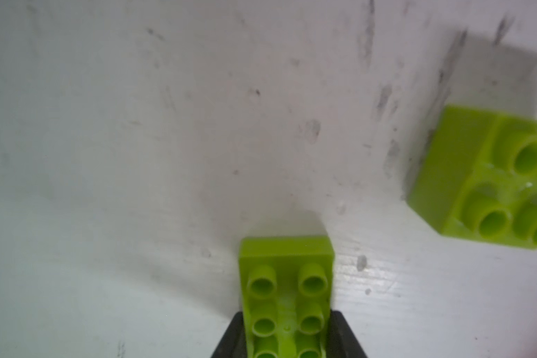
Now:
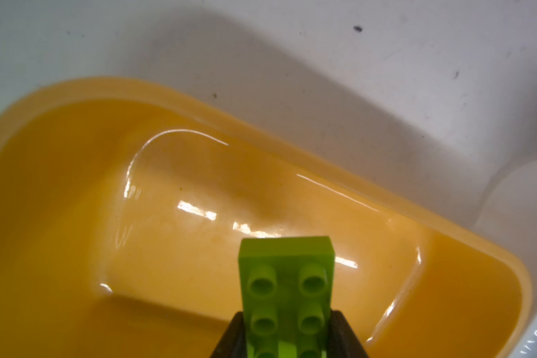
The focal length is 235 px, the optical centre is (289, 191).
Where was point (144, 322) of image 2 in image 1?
out of view
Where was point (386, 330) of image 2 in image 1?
out of view
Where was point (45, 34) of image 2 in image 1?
out of view
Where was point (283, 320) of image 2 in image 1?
moved
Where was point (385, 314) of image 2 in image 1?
out of view
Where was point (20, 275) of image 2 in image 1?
out of view
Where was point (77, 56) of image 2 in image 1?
out of view
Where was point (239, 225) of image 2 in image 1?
out of view
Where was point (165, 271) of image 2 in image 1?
out of view
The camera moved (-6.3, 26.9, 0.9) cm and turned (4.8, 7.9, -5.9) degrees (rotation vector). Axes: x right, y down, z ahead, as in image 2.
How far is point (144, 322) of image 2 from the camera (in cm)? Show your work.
Match in image 1: out of view, so can't triangulate
Depth by eye ≈ 15.7 cm
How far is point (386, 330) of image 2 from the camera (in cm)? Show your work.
Match in image 1: out of view, so can't triangulate
Depth by eye ≈ 18.6 cm
